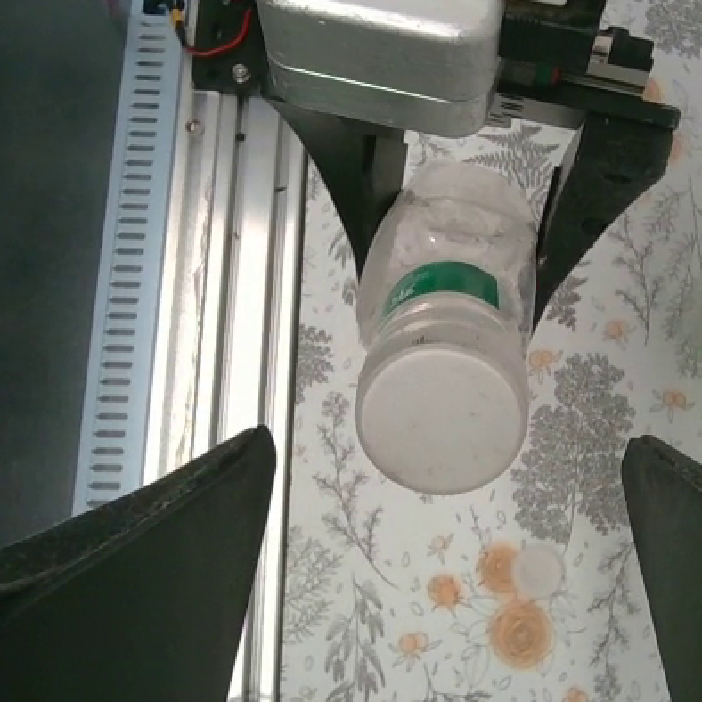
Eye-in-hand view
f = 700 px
### How far is the small loose white cap at (544, 569) from the wide white cap at (439, 410)? Roughly is fine. Answer in a sentence.
The vector from the small loose white cap at (544, 569) to the wide white cap at (439, 410) has a length of 12 inches.

### Is the width of the small loose white cap at (544, 569) above 0.8 inches? True or false?
True

### Compare the depth of the small loose white cap at (544, 569) and the wide white cap at (439, 410). Which is farther? Answer in a sentence.
Given the small loose white cap at (544, 569) and the wide white cap at (439, 410), the farther one from the lens is the small loose white cap.

